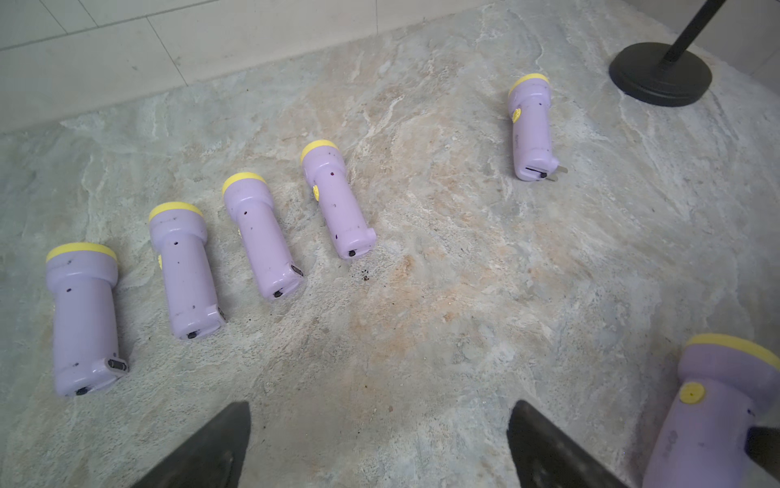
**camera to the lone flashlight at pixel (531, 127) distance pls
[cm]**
Maybe 29.4 cm.

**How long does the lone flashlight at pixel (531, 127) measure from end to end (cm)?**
Around 12.4 cm, longest side.

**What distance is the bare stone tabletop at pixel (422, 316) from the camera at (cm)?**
About 24.2 cm from the camera.

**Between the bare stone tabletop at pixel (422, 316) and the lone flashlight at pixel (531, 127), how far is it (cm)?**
About 22.6 cm, straight-line.

